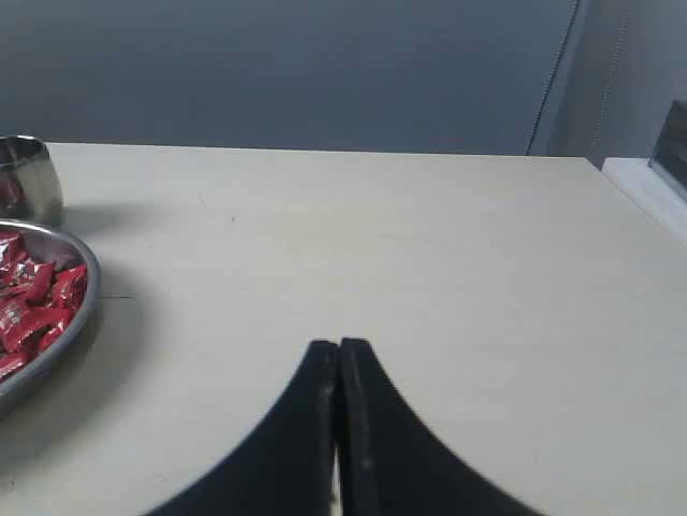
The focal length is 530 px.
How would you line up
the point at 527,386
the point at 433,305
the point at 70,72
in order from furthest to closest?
the point at 70,72
the point at 433,305
the point at 527,386

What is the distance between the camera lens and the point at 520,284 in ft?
1.514

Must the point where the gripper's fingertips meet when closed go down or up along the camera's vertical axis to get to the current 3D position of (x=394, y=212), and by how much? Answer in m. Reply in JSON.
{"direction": "up", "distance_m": 0.057}

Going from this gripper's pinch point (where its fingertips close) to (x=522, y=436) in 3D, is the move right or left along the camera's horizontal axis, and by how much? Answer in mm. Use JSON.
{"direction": "right", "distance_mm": 112}

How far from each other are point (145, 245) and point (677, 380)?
17.19 inches

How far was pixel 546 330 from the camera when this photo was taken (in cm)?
41.2

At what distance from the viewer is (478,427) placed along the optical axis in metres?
0.333

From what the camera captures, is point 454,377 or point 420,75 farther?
point 420,75

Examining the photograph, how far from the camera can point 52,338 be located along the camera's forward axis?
0.344m

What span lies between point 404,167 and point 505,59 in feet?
1.188

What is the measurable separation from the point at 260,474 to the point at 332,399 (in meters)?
0.024

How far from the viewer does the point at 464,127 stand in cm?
93.4

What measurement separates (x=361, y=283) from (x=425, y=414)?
0.452 feet

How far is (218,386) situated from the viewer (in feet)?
1.144

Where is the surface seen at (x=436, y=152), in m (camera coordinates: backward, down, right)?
(-0.956, -0.151, 0.171)

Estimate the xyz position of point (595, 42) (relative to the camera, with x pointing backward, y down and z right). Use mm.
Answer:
(-871, -315, 413)

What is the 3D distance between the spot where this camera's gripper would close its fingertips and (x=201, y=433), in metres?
0.232

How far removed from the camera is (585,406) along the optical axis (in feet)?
1.151

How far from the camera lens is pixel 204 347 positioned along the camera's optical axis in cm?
37.8

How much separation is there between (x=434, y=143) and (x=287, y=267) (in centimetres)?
56.2

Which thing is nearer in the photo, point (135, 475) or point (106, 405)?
point (135, 475)

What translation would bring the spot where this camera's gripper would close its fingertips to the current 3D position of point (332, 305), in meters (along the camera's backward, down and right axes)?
(-0.303, 0.024, -0.007)

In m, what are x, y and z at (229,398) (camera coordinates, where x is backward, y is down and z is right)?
(-0.342, 0.105, -0.073)

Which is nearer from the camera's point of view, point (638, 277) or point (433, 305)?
point (433, 305)

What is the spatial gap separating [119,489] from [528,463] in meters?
0.231

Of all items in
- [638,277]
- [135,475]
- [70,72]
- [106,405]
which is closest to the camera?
[135,475]

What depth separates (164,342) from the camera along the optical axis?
1.247ft
